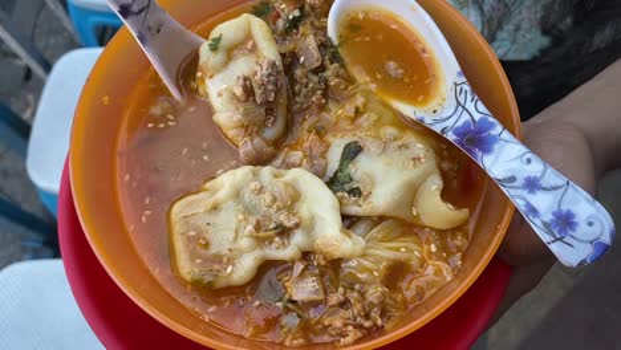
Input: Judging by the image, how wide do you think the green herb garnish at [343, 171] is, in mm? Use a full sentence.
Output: The estimated width of the green herb garnish at [343, 171] is 11 mm.
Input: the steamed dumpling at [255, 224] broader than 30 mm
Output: yes
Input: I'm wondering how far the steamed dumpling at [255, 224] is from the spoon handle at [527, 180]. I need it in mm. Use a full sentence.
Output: The spoon handle at [527, 180] and the steamed dumpling at [255, 224] are 100 mm apart.
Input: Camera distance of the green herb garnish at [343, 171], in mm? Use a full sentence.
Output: The distance from the camera to the green herb garnish at [343, 171] is 394 mm.
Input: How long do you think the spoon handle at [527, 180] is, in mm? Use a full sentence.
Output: Tip to tip, the spoon handle at [527, 180] measures about 73 mm.
